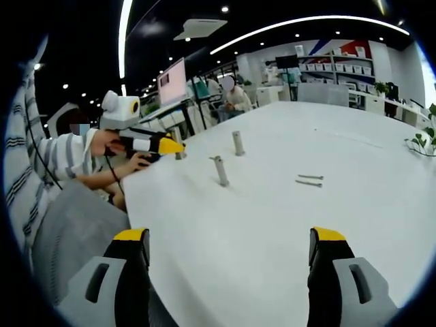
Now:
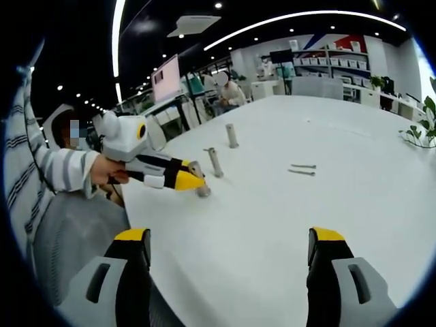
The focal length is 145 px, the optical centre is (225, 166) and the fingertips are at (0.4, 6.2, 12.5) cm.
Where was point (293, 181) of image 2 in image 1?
[299, 191]
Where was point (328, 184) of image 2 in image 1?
[334, 193]
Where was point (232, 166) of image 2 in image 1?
[238, 174]
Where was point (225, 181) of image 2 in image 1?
[230, 190]
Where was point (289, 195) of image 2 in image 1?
[296, 207]
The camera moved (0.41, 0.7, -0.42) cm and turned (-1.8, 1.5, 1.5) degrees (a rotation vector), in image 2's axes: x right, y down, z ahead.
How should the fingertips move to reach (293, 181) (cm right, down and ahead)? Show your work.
Match in image 1: (299, 191)
Lens distortion: small
With the camera's turn undone = (299, 191) rotated by (1.8, -1.5, -1.5) degrees = (295, 184)
Disparity in y = 184 - 181 = 3 px, too small to triangulate
Estimated depth: about 23.3 cm
Right of the camera: about 12.0 cm
Down from the camera: about 2.6 cm
Offset = (right, down, depth) - fingertips = (12.0, 2.6, 23.3) - (0.4, 6.2, 12.5) = (11.6, -3.6, 10.8) cm
Between the fingers? no
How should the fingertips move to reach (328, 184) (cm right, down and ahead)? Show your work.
Match in image 1: (334, 193)
Lens distortion: too large to triangulate
Estimated depth: about 20.1 cm
Right of the camera: about 17.6 cm
Down from the camera: about 3.0 cm
Offset = (right, down, depth) - fingertips = (17.6, 3.0, 20.1) - (0.4, 6.2, 12.5) = (17.2, -3.2, 7.6) cm
Between the fingers? no
